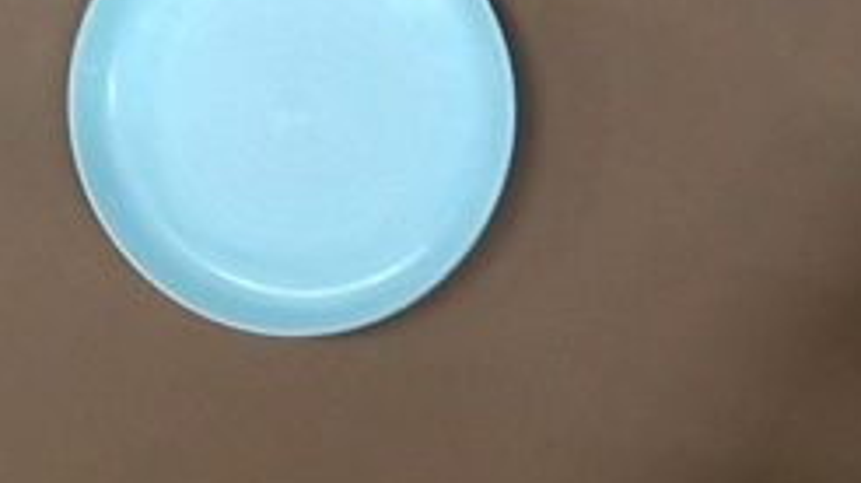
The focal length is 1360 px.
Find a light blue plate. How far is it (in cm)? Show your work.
Pixel: (288, 75)
Endpoints: (71, 106), (512, 106)
Size in pixels = 512 - 71 = 441 px
Real size ≈ 18.4 cm
Distance = focal length × real size / size in pixels = 1360 × 18.4 / 441 = 56.7 cm
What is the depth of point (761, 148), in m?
0.547
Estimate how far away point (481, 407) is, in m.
0.576
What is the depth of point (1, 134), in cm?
58.7
